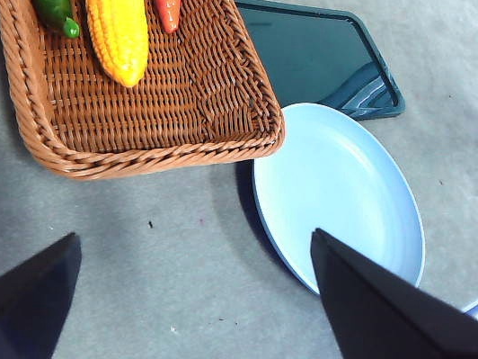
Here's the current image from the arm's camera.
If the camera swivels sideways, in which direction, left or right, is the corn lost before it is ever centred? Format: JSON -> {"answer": "right"}
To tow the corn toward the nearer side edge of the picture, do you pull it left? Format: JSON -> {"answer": "yes"}
